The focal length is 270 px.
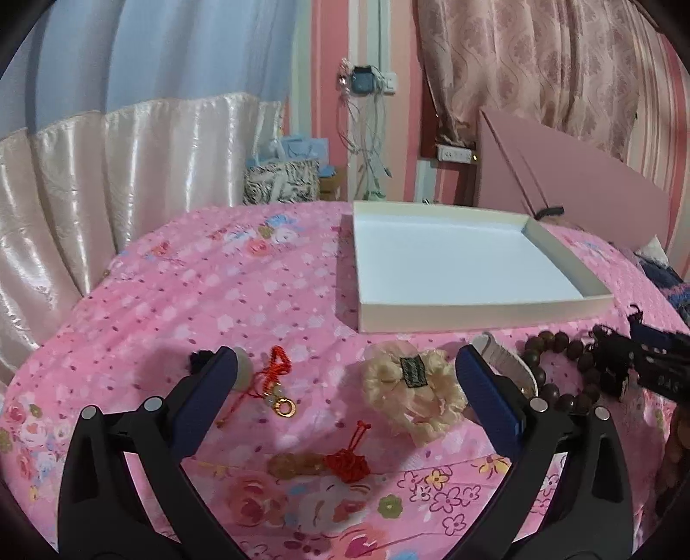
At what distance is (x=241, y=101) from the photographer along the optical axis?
46.0 centimetres

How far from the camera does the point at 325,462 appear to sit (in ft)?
0.413

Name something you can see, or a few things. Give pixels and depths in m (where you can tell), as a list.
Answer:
- red cord charm (273,379)
- pink floral bedspread (259,293): 0.258 m
- red knot charm (345,463): 0.122 m
- cream scrunchie (413,392): 0.157 m

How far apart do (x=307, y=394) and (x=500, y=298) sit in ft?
0.727

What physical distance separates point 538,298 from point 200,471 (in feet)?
1.184

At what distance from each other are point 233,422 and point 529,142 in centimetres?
128.3

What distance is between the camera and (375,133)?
38.20 inches

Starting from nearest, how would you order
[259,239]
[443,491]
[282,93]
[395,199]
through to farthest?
1. [443,491]
2. [259,239]
3. [282,93]
4. [395,199]

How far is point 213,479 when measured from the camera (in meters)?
0.107

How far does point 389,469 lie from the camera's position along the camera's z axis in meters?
0.123

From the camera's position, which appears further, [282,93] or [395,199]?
[395,199]

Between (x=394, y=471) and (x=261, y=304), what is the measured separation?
0.184m

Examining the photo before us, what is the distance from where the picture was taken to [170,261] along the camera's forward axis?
293 mm

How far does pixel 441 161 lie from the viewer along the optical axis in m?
1.010

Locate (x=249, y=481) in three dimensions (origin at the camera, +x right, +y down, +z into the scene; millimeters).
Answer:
(-55, 119, 111)

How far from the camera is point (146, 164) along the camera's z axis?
13.30 inches

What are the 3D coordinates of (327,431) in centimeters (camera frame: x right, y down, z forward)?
(-1.1, 9.8, 14.6)

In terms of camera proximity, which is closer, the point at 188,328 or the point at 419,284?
the point at 188,328
